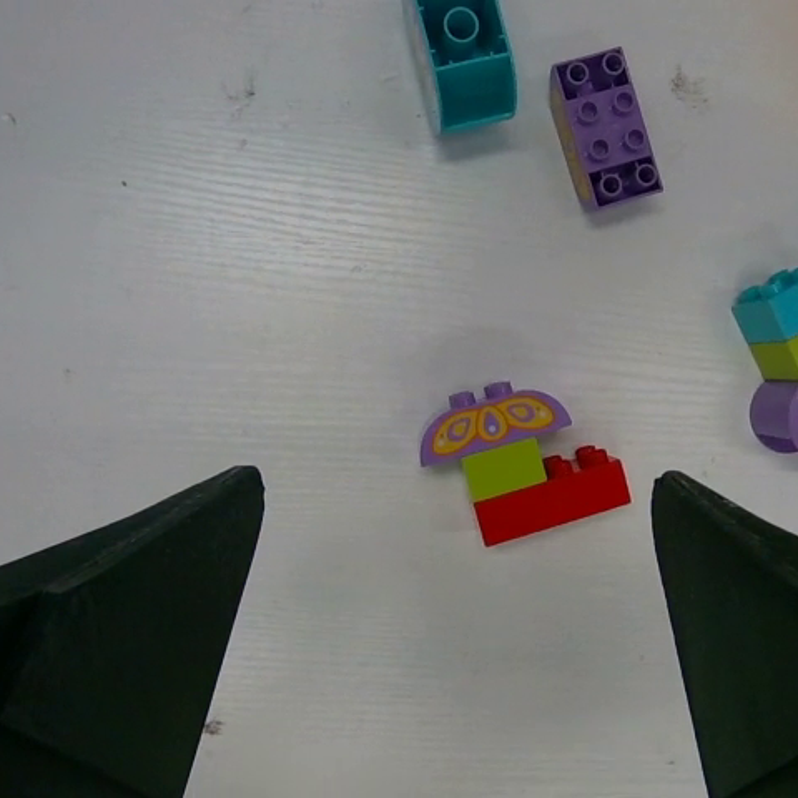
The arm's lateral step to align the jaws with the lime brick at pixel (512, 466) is 2.0 centimeters right.
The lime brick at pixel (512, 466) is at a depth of 26.0 centimeters.
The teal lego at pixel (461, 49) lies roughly 18.0 centimeters from the fingertips.
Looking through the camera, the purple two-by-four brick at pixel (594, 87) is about 27.7 centimeters away.
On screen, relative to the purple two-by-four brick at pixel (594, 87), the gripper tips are lower.
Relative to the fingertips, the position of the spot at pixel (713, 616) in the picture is lower.
